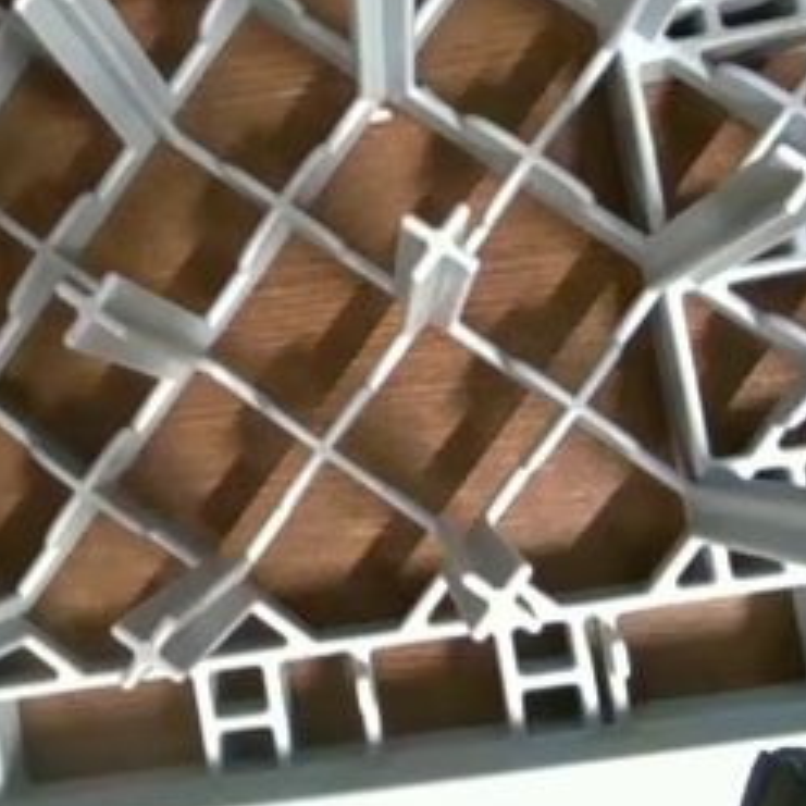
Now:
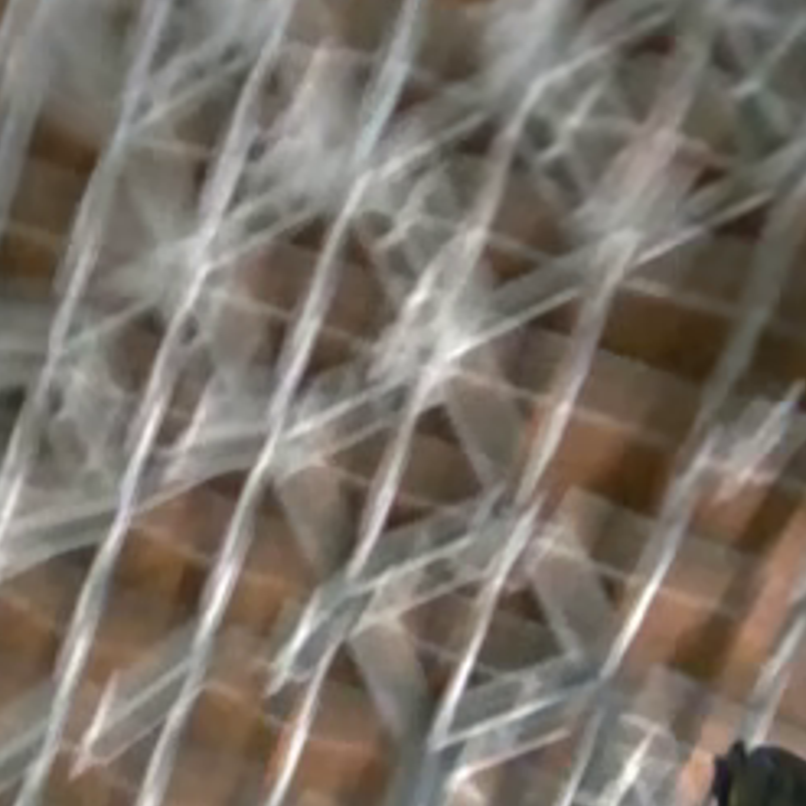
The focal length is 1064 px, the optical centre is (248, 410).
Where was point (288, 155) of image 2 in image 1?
out of view
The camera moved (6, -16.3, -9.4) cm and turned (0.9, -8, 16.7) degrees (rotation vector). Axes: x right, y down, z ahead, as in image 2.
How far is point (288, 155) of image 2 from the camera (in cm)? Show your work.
Match in image 1: out of view, so can't triangulate
Depth ~ 31.7 cm
